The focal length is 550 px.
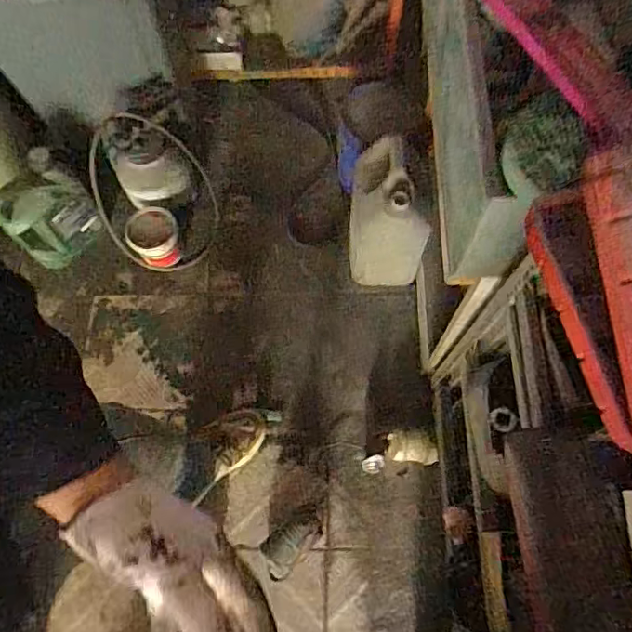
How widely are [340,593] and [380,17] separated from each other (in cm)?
136.4

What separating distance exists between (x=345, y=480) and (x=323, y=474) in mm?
52

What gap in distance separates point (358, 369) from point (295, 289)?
28.7cm

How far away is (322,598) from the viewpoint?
1185mm

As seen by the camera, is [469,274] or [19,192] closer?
[469,274]

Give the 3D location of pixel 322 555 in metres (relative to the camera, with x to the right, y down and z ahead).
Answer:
(0.015, 0.531, 1.216)

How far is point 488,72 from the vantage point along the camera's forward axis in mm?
750

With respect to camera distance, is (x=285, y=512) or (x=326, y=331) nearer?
(x=285, y=512)

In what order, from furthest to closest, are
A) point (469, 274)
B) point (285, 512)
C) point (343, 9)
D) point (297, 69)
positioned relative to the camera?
point (297, 69) → point (343, 9) → point (285, 512) → point (469, 274)

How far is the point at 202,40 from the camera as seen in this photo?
1.590 metres

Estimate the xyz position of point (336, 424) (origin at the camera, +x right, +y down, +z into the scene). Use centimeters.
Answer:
(5.0, 25.7, 130.2)

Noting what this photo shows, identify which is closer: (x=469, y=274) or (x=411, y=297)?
(x=469, y=274)

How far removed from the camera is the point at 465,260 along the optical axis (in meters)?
0.773

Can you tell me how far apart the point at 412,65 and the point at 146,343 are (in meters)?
0.999

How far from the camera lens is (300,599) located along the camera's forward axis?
3.903 feet

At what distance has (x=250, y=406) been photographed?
1.343m

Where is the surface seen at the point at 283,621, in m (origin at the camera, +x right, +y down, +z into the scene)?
(-0.071, 0.653, 1.173)

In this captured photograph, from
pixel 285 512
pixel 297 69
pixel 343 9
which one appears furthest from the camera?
pixel 297 69

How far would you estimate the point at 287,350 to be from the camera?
55.93 inches

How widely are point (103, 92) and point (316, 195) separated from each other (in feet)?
2.064

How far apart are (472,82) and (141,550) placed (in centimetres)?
73.9

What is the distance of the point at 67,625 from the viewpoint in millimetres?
1175

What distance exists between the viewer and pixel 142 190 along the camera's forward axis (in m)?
1.429
